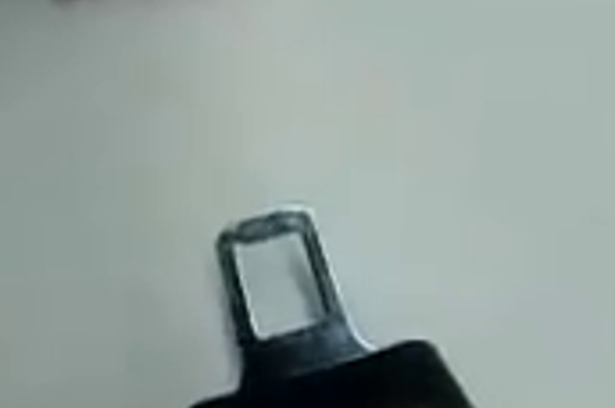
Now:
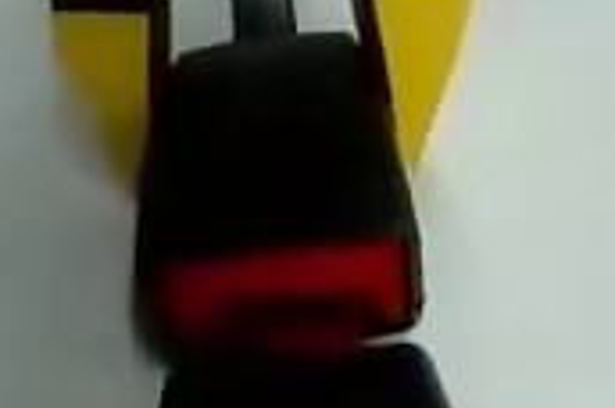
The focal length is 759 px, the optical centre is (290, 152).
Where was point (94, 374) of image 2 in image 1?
[33, 9]
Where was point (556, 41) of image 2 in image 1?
out of view
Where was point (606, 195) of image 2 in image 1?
out of view
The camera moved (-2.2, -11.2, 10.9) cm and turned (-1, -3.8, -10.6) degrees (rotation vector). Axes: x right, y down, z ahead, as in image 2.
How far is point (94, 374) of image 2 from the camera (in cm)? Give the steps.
Same point in image 1: (33, 9)
Lens distortion: too large to triangulate
Depth by eye: about 14.3 cm
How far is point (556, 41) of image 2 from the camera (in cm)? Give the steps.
Same point in image 1: out of view, so can't triangulate
Depth by eye: about 20.3 cm
